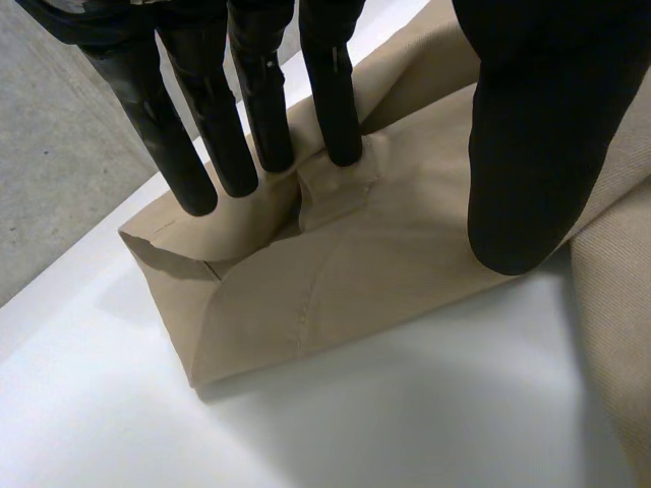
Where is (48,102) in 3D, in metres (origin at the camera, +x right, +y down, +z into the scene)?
(-0.294, -0.153, 0.417)

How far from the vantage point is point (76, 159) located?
0.440m

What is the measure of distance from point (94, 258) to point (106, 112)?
19.8cm

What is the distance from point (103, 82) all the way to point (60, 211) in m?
0.154

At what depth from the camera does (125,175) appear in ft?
1.559

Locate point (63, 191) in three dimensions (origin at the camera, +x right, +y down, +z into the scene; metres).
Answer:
(-0.289, -0.061, 0.435)

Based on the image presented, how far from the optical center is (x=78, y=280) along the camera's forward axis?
330 mm

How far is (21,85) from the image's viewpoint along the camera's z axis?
40.2cm

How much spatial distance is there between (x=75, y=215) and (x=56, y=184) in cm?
3.7

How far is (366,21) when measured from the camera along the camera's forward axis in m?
0.483

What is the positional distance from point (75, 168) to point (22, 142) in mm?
51

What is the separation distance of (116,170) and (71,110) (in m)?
0.075

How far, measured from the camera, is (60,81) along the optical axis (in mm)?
423

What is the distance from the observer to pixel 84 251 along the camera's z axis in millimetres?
391

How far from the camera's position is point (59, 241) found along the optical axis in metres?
0.435

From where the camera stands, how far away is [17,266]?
0.413 meters

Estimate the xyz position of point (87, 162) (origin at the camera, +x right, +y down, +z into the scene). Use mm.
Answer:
(-269, -96, 448)
